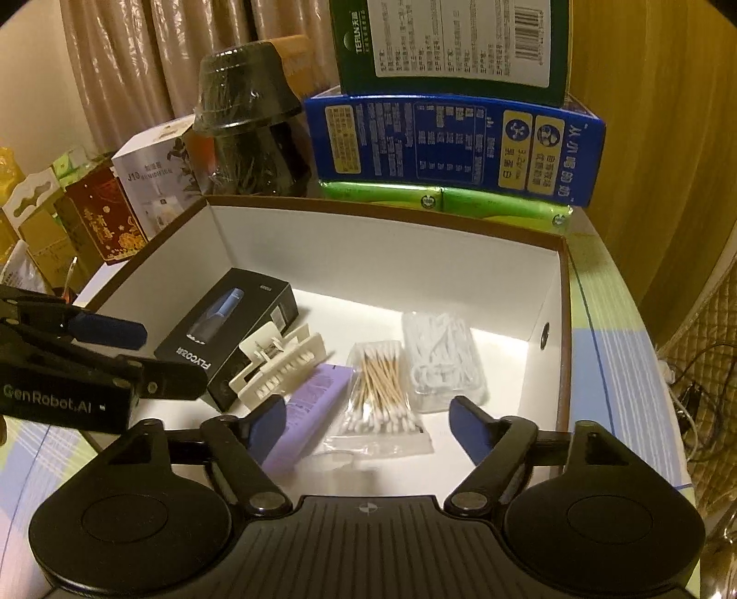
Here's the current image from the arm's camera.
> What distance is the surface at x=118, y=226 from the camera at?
Close to 422 mm.
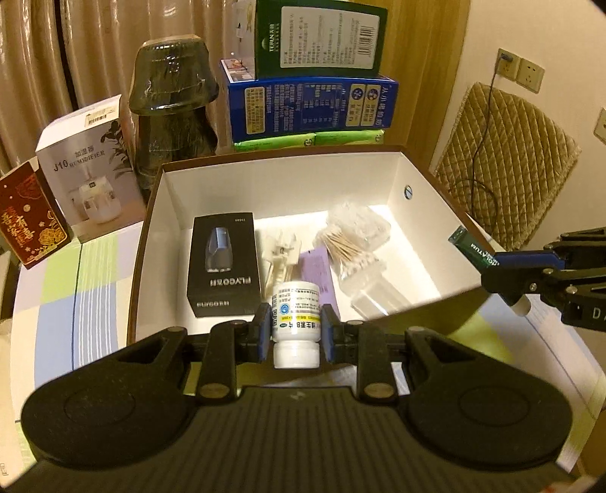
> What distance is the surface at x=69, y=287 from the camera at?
Close to 312 mm.
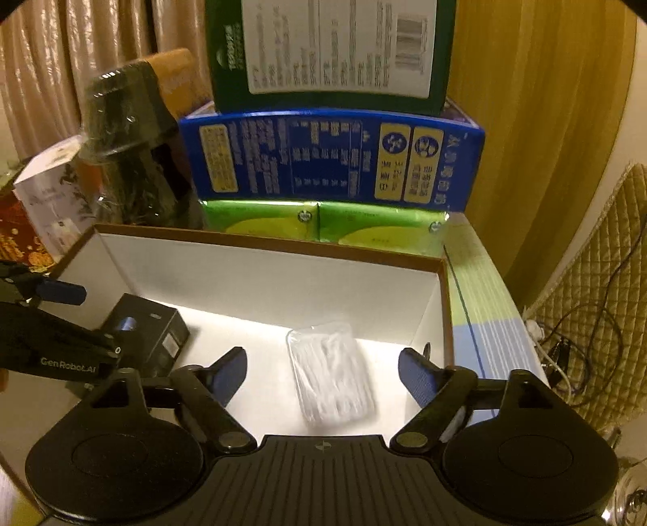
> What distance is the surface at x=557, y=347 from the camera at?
Close to 529 mm.
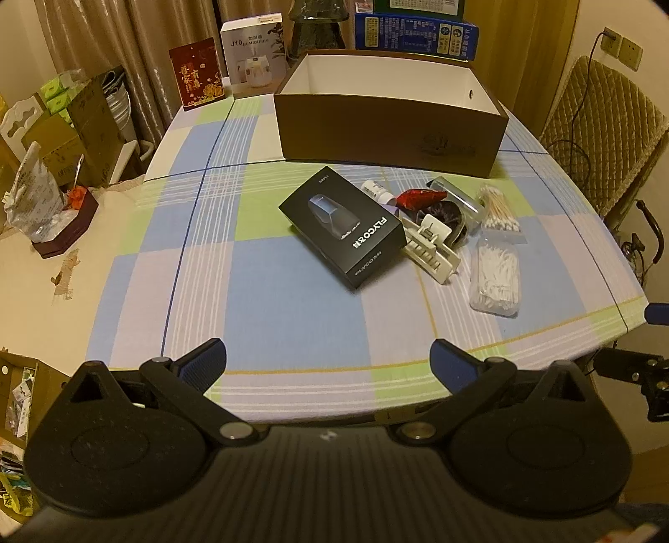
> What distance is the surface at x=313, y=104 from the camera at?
Close to 396 mm.
